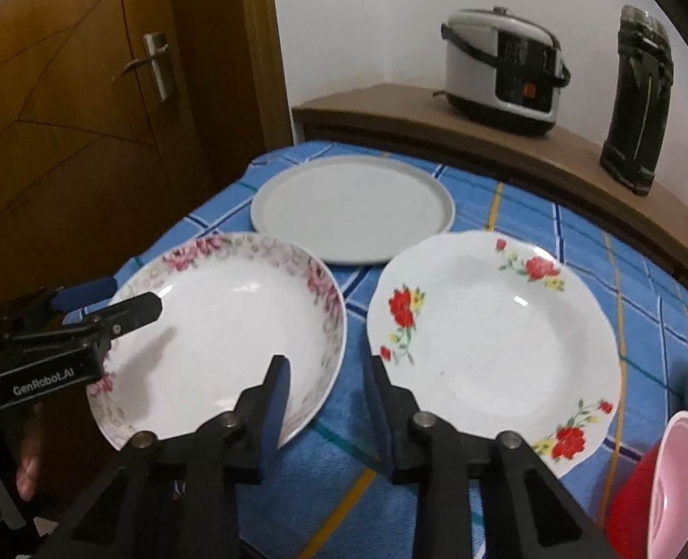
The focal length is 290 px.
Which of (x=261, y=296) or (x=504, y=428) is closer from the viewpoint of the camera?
(x=504, y=428)

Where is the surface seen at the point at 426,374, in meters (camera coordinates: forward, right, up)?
(0.151, 0.046, -0.052)

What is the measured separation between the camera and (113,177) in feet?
1.285

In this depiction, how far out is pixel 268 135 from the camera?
1.465 feet

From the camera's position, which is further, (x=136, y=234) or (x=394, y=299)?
(x=136, y=234)

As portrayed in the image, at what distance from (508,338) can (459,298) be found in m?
0.046

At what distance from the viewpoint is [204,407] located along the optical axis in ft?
0.464

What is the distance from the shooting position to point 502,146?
1.058ft

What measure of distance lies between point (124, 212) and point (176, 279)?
40.1 centimetres

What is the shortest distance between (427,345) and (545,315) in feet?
0.326

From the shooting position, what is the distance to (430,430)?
0.072 m

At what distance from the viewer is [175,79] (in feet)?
1.346

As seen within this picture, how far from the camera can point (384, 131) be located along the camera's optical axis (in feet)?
1.359

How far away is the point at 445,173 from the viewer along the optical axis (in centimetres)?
33.6

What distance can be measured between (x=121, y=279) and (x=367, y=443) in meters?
0.253

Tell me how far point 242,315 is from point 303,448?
9.9cm

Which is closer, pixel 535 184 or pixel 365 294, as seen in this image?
pixel 365 294

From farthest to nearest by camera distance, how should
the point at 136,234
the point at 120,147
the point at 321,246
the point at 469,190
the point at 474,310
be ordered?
the point at 136,234, the point at 120,147, the point at 469,190, the point at 321,246, the point at 474,310

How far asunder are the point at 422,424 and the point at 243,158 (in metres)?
0.552

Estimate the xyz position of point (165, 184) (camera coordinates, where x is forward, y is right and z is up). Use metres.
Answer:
(0.507, -0.370, 0.203)

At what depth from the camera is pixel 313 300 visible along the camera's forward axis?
0.186 metres

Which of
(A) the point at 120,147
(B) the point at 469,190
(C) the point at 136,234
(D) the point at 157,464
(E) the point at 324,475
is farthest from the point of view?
(C) the point at 136,234

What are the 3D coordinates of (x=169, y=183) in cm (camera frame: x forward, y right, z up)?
(51.2, -36.4, 20.8)
